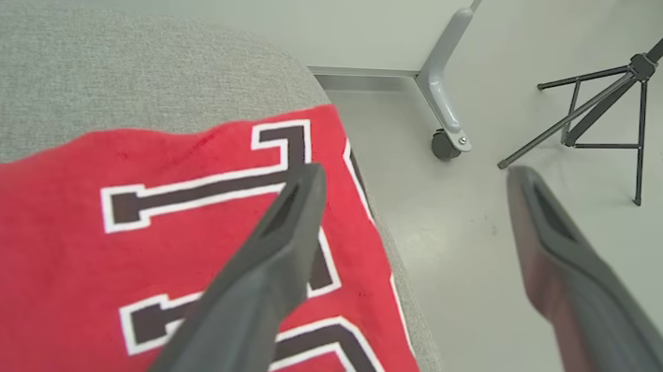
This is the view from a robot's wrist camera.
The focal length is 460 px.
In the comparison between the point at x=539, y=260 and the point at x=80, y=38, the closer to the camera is the point at x=539, y=260.
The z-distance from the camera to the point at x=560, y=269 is 3 inches.
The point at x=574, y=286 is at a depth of 3 inches.
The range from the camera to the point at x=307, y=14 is 27 inches.
